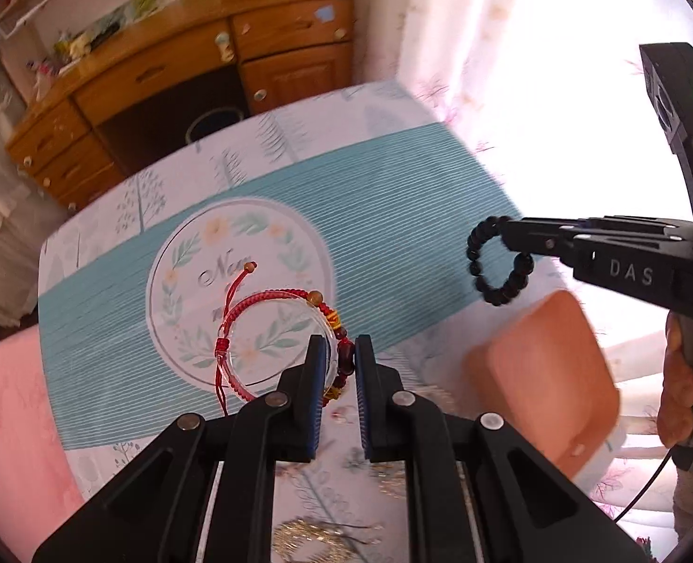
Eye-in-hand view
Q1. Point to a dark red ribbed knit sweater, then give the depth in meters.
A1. Not in view.

Q2. Give the pixel coordinates of any table.
A2. (396, 194)

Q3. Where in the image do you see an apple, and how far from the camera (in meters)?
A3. Apple not visible.

